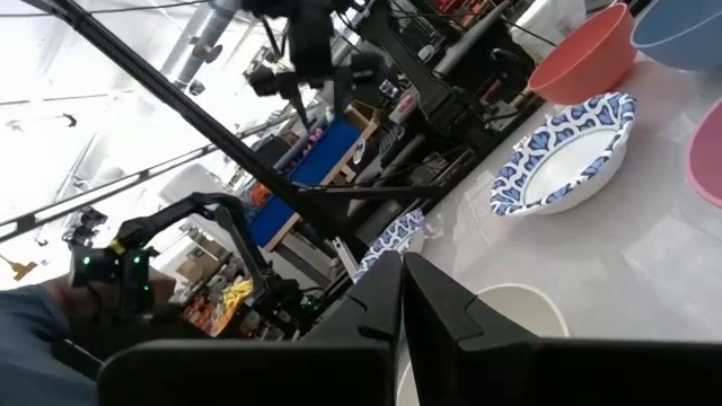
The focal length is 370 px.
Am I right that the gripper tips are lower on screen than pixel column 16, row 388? no
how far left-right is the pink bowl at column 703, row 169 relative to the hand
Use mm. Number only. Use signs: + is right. 206
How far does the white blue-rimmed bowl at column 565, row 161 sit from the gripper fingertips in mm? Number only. 446
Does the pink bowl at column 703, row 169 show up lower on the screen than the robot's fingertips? no
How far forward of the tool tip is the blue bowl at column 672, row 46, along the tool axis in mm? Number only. 283
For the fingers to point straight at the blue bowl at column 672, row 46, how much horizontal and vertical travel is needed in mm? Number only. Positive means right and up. 287, 76
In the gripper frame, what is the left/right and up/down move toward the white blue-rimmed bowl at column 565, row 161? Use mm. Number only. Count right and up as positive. 252, -57
